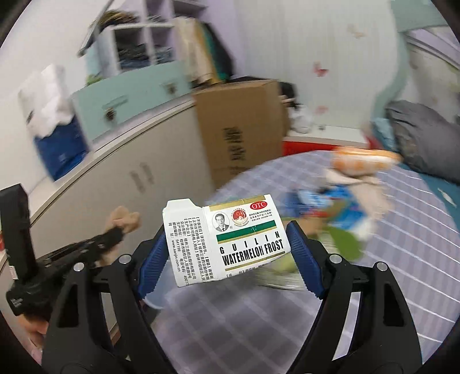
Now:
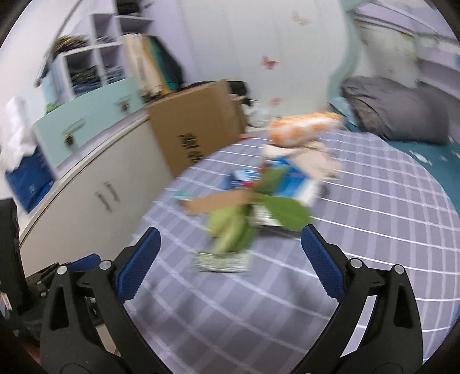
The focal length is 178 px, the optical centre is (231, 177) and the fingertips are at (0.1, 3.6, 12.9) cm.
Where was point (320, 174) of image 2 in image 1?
[374, 211]
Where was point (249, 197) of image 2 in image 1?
[317, 226]
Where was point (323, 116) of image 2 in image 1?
[384, 154]
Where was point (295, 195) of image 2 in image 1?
[352, 227]
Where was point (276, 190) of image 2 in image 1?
[336, 219]
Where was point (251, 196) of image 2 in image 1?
[319, 225]
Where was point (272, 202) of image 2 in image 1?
[336, 233]
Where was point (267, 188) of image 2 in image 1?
[332, 218]
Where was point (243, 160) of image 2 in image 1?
[298, 176]
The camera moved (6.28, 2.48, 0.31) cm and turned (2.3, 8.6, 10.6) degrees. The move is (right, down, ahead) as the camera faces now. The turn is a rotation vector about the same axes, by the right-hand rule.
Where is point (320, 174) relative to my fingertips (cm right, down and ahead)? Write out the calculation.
Same point in image 1: (374, 211)
Lens distortion: too large to triangulate
Depth by eye ≈ 20.9 cm
Right of the camera ≈ 11.5 cm
Down from the camera ≈ -0.4 cm
From the fingertips = (right, down, depth) - fingertips = (11.5, -0.4, 20.9) - (0.1, 3.6, 12.9) = (11.4, -4.0, 8.0) cm
Would closing now pinch that exact spot? no
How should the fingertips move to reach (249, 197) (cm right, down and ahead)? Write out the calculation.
Same point in image 1: (317, 226)
Lens distortion: too large to triangulate
Depth by eye ≈ 18.9 cm
Right of the camera = (x - centre x) × depth / focal length = (249 - 231) × 18.9 / 178 = 1.9 cm
Down from the camera = (y - centre y) × depth / focal length = (197 - 177) × 18.9 / 178 = 2.1 cm
From the fingertips = (right, down, depth) - fingertips = (1.9, 2.1, 18.9) - (0.1, 3.6, 12.9) = (1.8, -1.5, 6.0) cm
Would closing now pinch that exact spot? no
